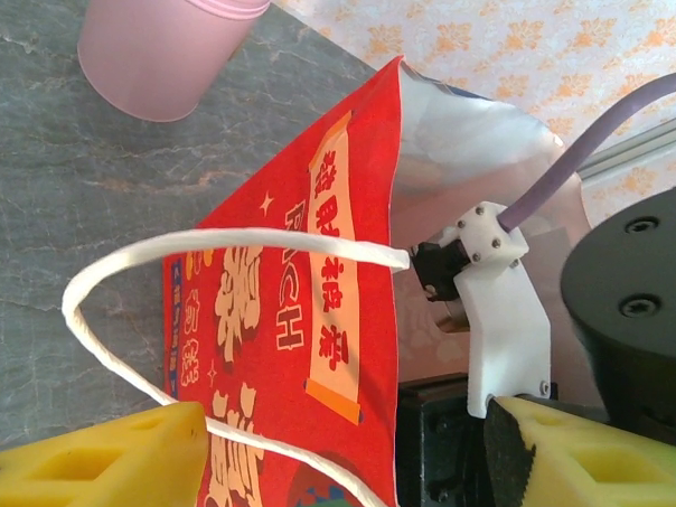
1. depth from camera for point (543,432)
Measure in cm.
7.2 cm
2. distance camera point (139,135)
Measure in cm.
37.7 cm
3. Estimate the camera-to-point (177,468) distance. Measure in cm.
8.0 cm
